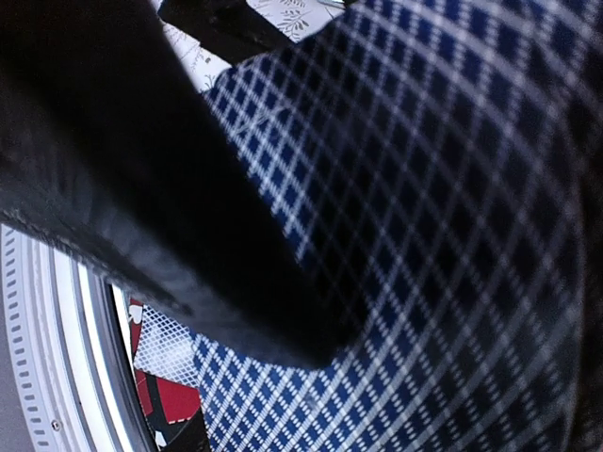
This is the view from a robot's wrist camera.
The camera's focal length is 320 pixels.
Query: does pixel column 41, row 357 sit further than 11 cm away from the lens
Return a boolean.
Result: True
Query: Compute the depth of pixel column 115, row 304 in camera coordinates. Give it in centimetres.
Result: 22.8 cm, roughly.
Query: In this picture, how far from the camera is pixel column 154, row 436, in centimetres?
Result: I'd say 17.7 cm.
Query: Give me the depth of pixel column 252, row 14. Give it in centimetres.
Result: Maybe 7.8 cm.
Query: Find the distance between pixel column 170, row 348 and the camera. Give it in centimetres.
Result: 19.3 cm, roughly.
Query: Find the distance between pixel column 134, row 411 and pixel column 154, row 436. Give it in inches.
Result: Straight line: 1.4 in.
